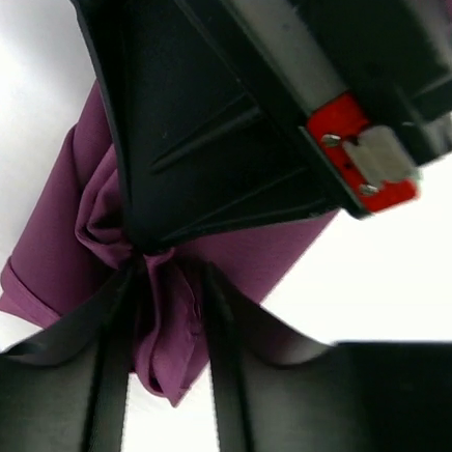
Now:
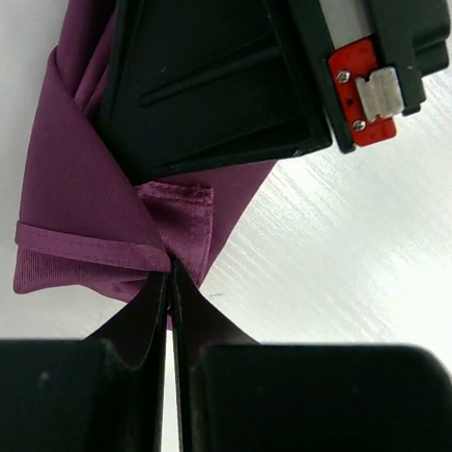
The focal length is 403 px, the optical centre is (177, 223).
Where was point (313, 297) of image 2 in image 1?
hidden
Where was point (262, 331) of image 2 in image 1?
hidden
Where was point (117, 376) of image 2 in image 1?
on the gripper
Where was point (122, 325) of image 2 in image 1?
on the gripper
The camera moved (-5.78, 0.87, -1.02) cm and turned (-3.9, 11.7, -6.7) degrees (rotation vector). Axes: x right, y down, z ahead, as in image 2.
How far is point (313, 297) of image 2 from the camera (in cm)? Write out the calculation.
Same point in image 1: hidden, so can't triangulate
Depth by eye: about 18.2 cm
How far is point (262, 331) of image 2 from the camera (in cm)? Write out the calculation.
Same point in image 1: hidden, so can't triangulate
Depth by eye: about 18.7 cm
